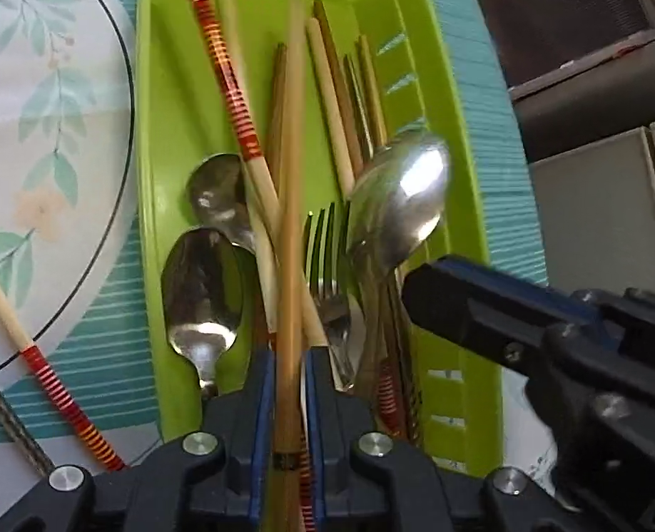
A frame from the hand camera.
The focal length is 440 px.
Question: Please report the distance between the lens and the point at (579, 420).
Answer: Around 6.5 cm.

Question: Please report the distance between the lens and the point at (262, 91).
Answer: Around 16.5 cm.

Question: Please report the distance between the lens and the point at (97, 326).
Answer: Around 13.2 cm.

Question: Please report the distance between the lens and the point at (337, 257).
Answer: Around 16.1 cm.

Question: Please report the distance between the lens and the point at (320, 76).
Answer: Around 17.6 cm.

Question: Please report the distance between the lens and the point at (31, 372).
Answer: Around 11.9 cm.

